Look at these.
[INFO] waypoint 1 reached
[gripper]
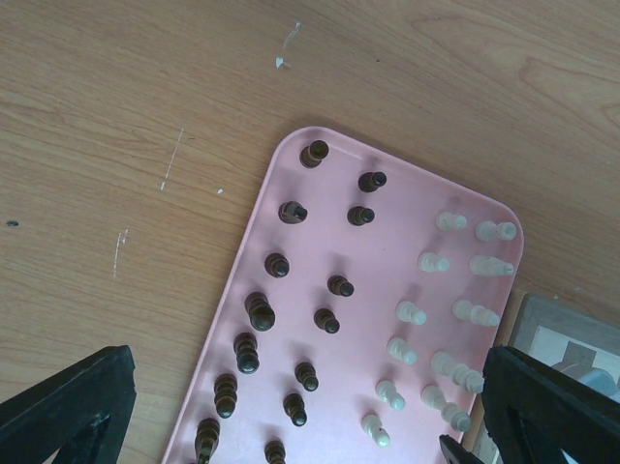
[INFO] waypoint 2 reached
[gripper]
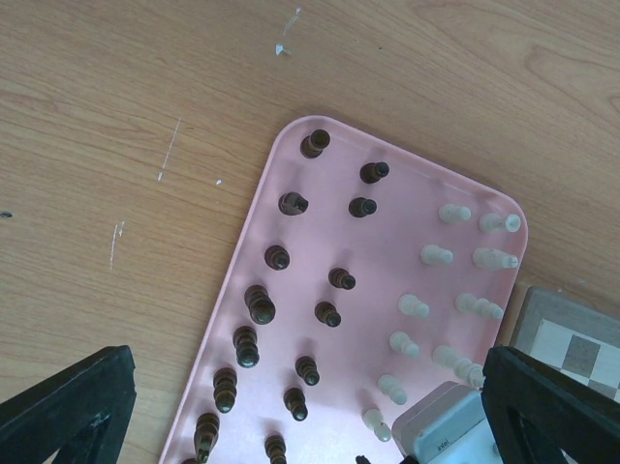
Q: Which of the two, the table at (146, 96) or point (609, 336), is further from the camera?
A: Point (609, 336).
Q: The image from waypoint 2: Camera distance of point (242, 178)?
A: 27.4 centimetres.
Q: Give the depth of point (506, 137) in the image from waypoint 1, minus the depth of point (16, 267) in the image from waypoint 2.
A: 8.0 centimetres.
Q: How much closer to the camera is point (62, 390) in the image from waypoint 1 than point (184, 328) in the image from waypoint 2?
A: 20.1 centimetres.
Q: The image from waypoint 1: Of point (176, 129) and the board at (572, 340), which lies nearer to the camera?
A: Point (176, 129).
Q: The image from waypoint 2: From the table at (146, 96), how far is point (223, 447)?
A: 25.7 centimetres.
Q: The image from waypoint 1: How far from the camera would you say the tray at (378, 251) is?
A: 30.1 centimetres.
